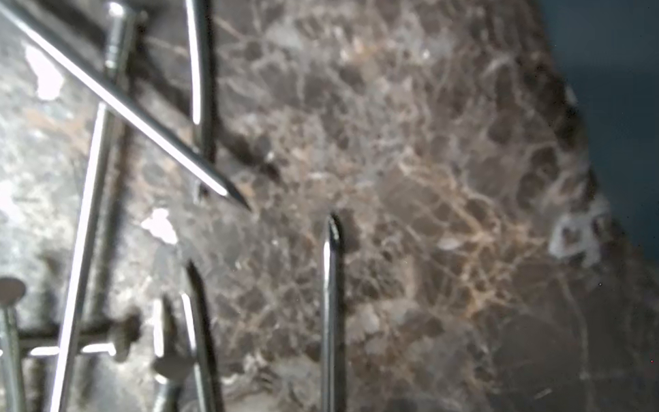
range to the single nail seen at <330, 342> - 87 millimeters
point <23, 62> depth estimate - 74 millimeters
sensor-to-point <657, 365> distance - 93 millimeters
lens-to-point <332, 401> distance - 90 millimeters
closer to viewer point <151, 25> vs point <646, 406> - point <151, 25>
